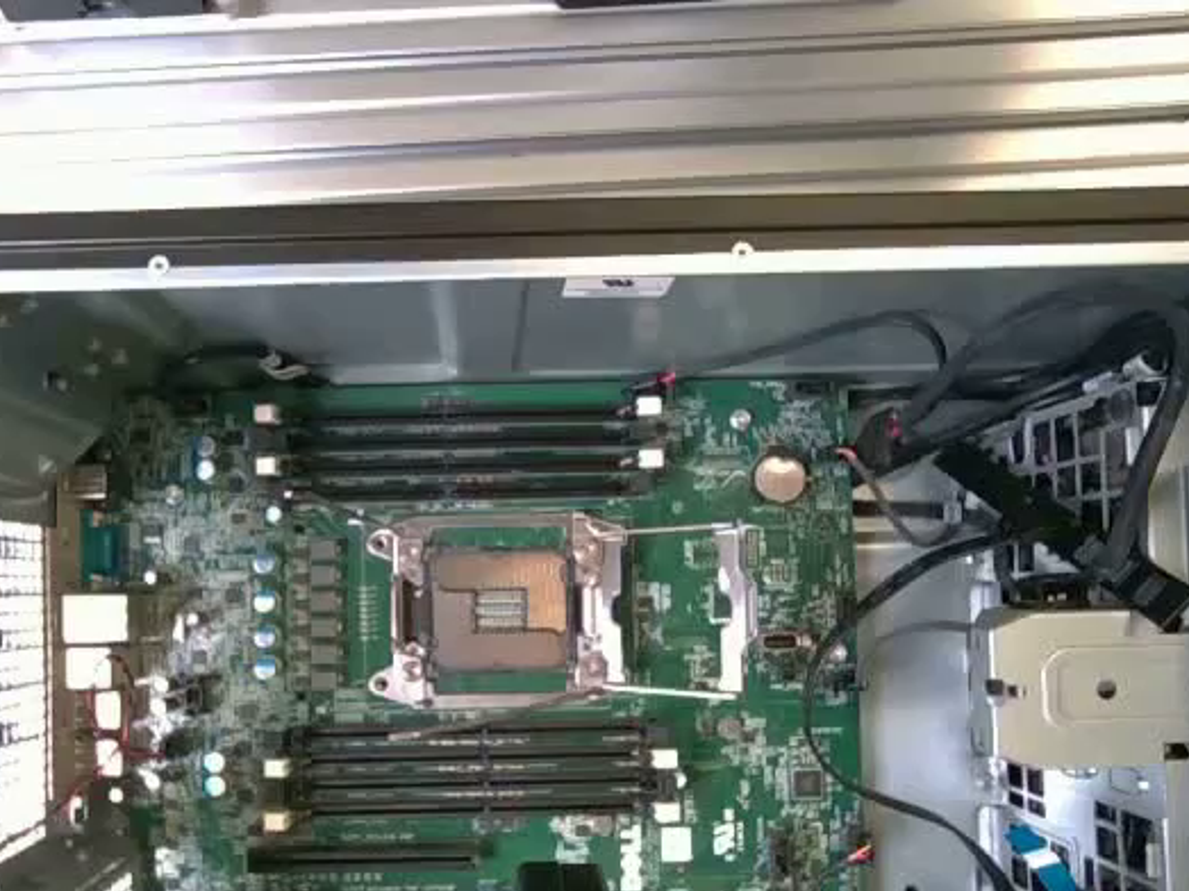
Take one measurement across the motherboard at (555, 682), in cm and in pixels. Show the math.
Actual size ~ 27.4 cm
Edges: (123, 723), (807, 659)
Size in pixels = sqrt((807 - 123)**2 + (723 - 659)**2) = 687 px
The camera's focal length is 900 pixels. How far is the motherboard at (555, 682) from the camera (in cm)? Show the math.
Distance = focal length * actual size / size in pixels = 900 * 27.4 / 687 = 35.9 cm
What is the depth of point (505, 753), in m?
0.35
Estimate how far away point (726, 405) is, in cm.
36.1
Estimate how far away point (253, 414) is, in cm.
36.1
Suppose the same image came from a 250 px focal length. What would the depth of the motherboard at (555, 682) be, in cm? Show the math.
Distance = focal length * actual size / size in pixels = 250 * 27.4 / 687 = 10.0 cm
